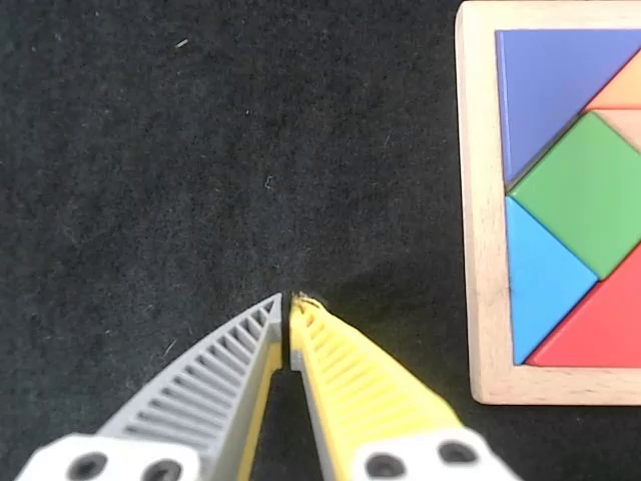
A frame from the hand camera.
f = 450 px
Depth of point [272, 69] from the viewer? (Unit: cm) Around 14.3 cm.
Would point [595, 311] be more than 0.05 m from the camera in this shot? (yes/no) Yes.
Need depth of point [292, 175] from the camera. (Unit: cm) Around 13.9 cm.
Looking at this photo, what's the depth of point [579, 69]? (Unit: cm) Around 13.2 cm.
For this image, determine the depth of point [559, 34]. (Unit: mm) Around 133 mm.
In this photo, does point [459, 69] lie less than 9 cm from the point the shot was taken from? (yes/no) No.
